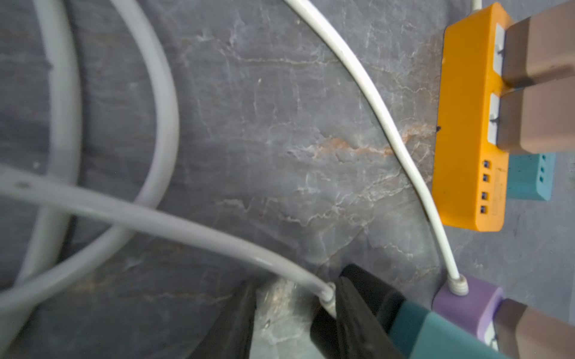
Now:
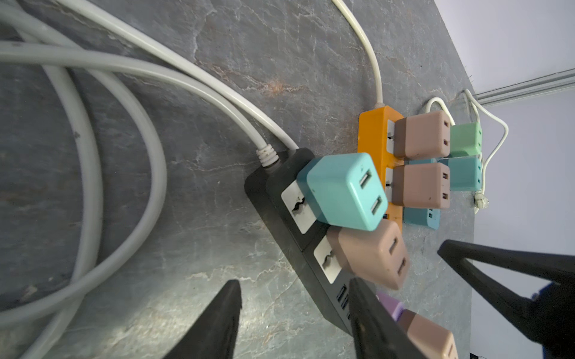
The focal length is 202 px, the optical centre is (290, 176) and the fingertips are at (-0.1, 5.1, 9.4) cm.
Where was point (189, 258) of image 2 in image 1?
[220, 176]
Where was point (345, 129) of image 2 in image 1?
[426, 45]
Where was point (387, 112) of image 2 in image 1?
[496, 15]
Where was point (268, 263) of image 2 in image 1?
[323, 206]
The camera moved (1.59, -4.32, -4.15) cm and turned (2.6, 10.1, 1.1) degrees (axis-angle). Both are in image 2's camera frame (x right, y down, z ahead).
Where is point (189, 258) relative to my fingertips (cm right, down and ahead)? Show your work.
Same point in image 1: (220, 176)
Lens distortion: small, but non-square pixels can throw off triangulation
Depth ≈ 12.6 cm
Right of the camera ≈ -6.4 cm
Down from the camera ≈ 4.8 cm
From the fingertips = (right, down, depth) - fingertips = (-6.4, 4.8, 12.6) - (-0.1, 5.1, 9.4) = (-6.3, -0.3, 3.2) cm
Between the fingers? no
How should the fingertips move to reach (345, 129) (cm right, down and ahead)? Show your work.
Same point in image 1: (426, 45)
Lens distortion: small
Without the rotation = (426, 45) rotated by (-2.6, -10.1, -1.1) degrees = (375, 67)
Parallax in y = 67 - 129 = -62 px
Pixels from centre = 67 - 176 = -109 px
Depth = (focal length × move down - pixels from centre × move ahead) / parallax = (202 × (-4.32) - (-109) × (-4.15)) / (-62) = (-872.64 - 452.35) / (-62) = -1324.99 / (-62) = 21.4 cm
Right of the camera ≈ 5.7 cm
Down from the camera ≈ -4.6 cm
From the fingertips = (right, down, depth) - fingertips = (5.7, -4.6, 21.4) - (-0.1, 5.1, 9.4) = (5.8, -9.7, 12.0) cm
Between the fingers? no
